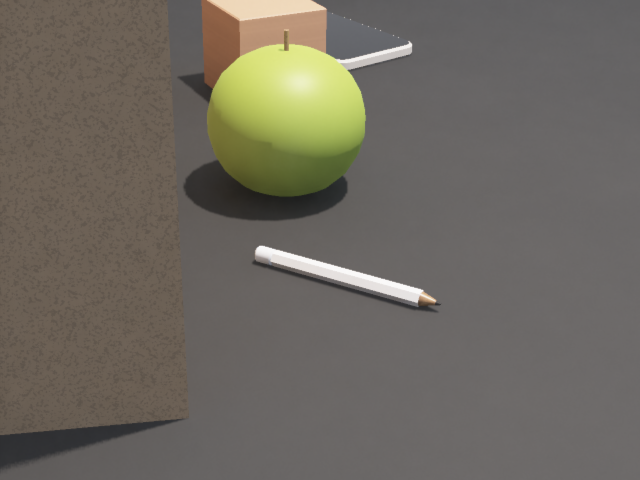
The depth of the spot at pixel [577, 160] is 58.6 cm.
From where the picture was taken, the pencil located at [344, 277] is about 45.6 cm away.
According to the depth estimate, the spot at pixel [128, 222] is 33.7 cm from the camera.
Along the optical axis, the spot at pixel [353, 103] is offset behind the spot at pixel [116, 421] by 13.8 cm.
